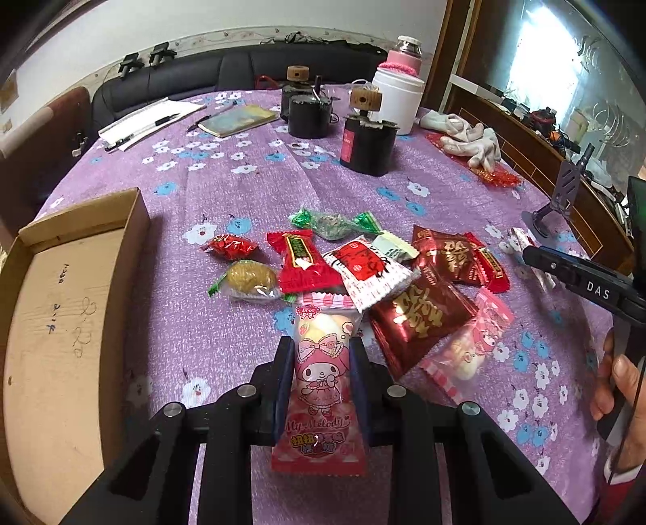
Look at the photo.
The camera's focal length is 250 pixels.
Distance between pixel (x=443, y=257) and the pink marshmallow packet @ (x=321, y=388) please
A) 0.075 m
B) 0.133 m
=> B) 0.133 m
Report the depth value at the pink marshmallow packet @ (x=321, y=388).
A) 0.102 m
B) 0.056 m
=> A) 0.102 m
Depth estimate for pixel (x=443, y=257), please.
A) 0.171 m
B) 0.098 m
C) 0.301 m
D) 0.056 m
=> A) 0.171 m
How far would I have to move to get from pixel (x=342, y=354) to pixel (x=465, y=314) in a straight line?
A) 0.018 m
B) 0.084 m
C) 0.039 m
D) 0.182 m
=> B) 0.084 m
depth of pixel (x=475, y=161)
A) 0.294 m
B) 0.135 m
=> A) 0.294 m
